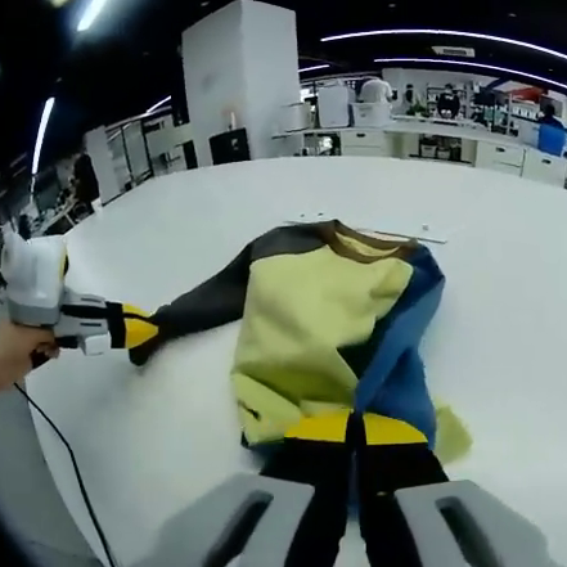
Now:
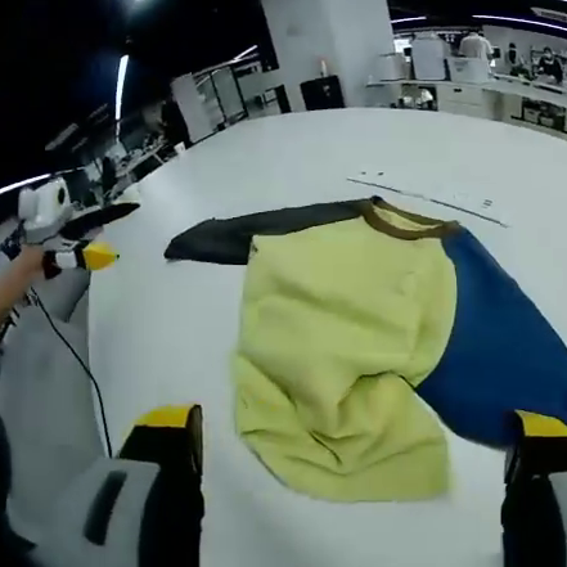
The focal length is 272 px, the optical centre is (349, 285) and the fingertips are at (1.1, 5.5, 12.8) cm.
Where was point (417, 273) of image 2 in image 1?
[385, 288]
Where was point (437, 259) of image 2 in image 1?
[404, 274]
